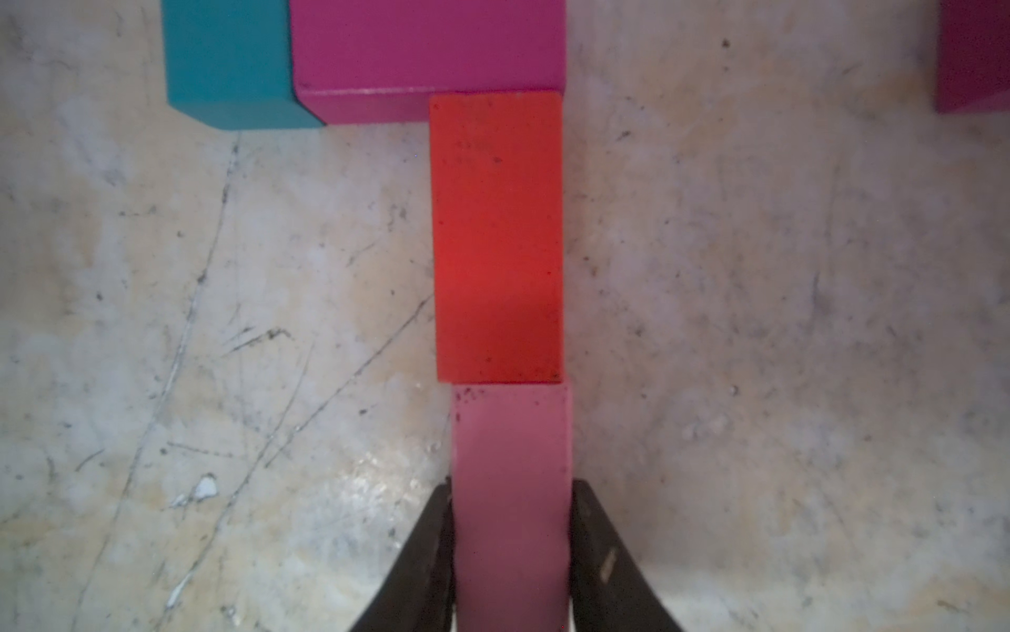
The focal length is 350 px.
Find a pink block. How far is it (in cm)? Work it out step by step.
Pixel: (511, 492)
Endpoints: (452, 508), (570, 507)
Apparent size = √((570 - 452)² + (508 - 507)²) = 118 px
True size ≈ 2.7 cm
Distance = focal length · true size / apparent size = 350 · 2.7 / 118 = 8.0 cm
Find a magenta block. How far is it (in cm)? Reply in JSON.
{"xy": [426, 50], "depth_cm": 7.8}
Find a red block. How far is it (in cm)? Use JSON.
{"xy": [496, 235], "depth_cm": 8.0}
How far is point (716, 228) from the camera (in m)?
0.093
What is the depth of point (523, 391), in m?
0.082
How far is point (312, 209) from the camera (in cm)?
9.5
